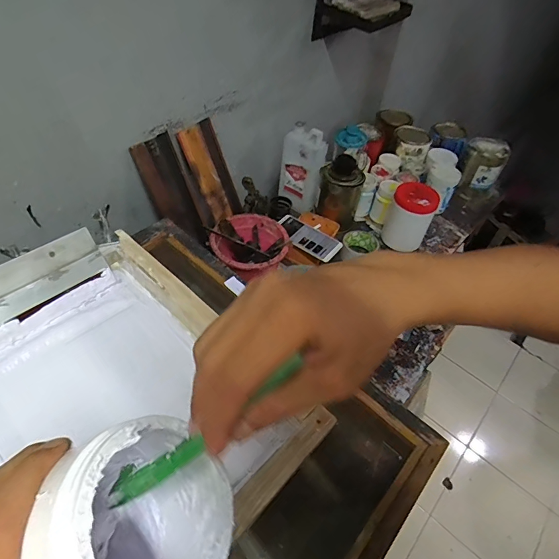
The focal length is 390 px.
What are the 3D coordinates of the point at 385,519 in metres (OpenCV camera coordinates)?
(0.123, 0.277, 0.455)

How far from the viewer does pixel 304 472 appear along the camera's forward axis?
0.56 meters

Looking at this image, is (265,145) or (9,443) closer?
(9,443)

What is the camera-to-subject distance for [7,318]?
53.5 centimetres

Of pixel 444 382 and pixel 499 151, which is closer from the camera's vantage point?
pixel 499 151

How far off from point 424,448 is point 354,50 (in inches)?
44.04

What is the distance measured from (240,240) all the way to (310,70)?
0.54 m

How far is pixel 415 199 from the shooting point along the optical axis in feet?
3.00

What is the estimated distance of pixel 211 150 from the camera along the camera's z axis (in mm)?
851

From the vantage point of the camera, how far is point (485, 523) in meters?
1.29

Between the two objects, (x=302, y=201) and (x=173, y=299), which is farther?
(x=302, y=201)

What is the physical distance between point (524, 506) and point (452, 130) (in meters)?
1.26

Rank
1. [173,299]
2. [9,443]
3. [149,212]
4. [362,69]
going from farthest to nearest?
1. [362,69]
2. [149,212]
3. [173,299]
4. [9,443]

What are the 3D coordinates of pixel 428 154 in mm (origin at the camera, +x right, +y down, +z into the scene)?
(431, -361, 1137)

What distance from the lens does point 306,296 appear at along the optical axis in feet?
0.60

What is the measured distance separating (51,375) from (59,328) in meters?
0.08

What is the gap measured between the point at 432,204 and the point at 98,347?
743 mm

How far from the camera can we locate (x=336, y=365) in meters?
0.19

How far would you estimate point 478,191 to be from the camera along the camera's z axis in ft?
3.85

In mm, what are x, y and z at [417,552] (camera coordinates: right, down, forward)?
(455, 900, 1298)

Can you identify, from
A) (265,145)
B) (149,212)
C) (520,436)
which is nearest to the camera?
(149,212)

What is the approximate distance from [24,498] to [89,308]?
44.5cm

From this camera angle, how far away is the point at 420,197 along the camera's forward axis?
0.93 metres
